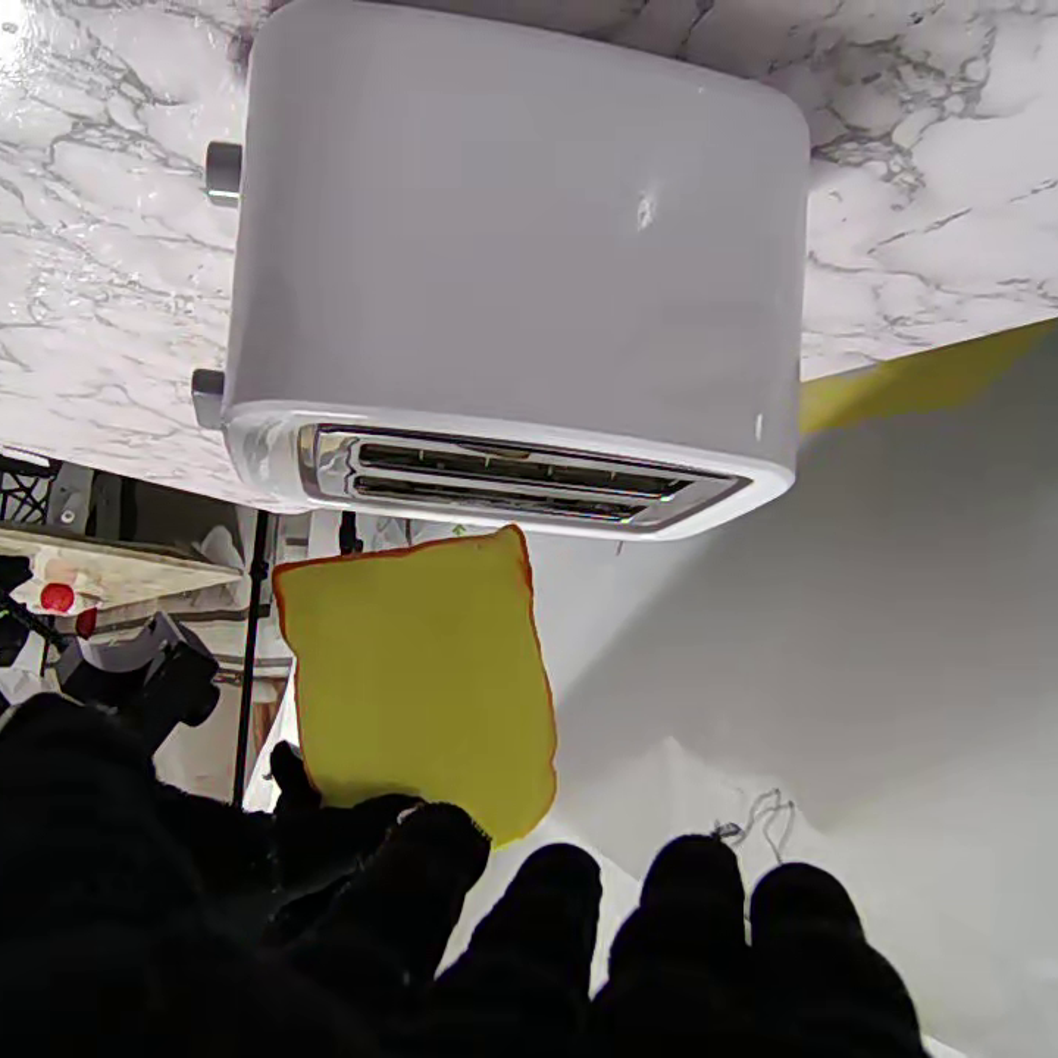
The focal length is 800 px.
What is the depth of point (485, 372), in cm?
26.7
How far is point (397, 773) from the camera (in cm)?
31.7
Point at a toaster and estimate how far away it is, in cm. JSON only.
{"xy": [512, 279], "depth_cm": 27.3}
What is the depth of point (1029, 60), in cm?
30.3
